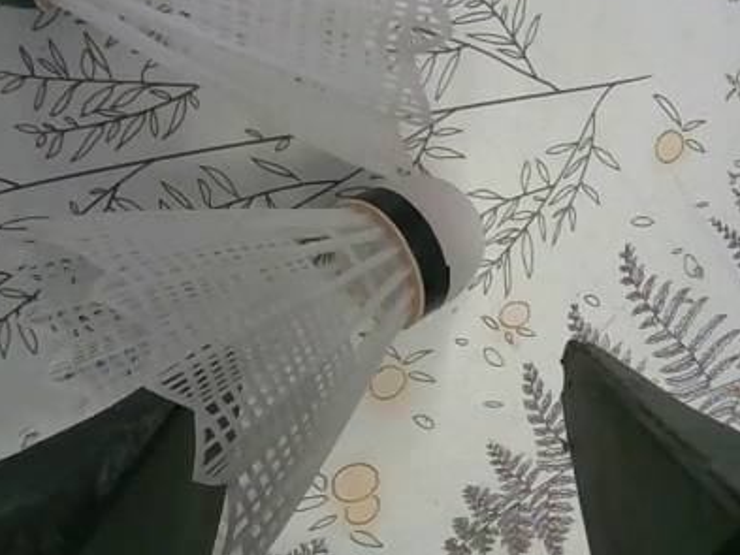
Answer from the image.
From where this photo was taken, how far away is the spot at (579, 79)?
about 17.8 cm

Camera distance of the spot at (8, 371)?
about 14.6 cm

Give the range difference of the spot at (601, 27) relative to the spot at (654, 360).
about -3.4 cm

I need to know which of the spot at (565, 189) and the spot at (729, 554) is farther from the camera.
the spot at (565, 189)

